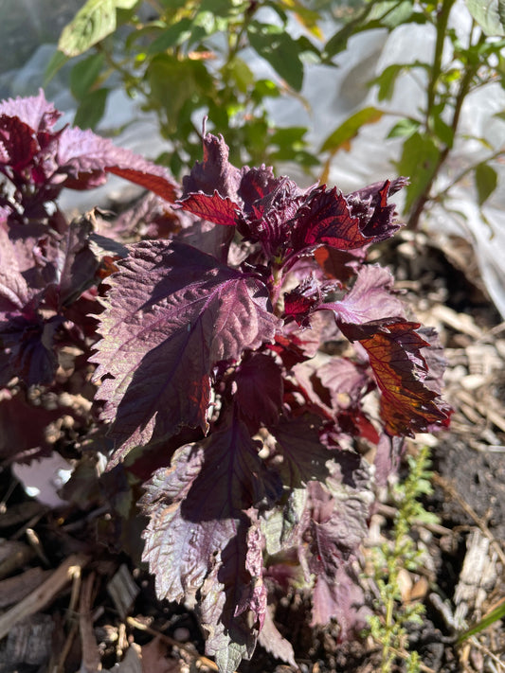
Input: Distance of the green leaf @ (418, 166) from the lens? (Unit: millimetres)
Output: about 566 mm
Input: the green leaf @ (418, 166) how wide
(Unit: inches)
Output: about 1 in
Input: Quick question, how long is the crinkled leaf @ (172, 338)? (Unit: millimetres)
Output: about 93 mm
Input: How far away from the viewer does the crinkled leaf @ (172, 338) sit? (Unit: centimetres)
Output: about 35 cm
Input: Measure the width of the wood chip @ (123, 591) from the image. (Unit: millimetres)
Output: about 17 mm
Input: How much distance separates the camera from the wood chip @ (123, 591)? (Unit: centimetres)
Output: about 45 cm
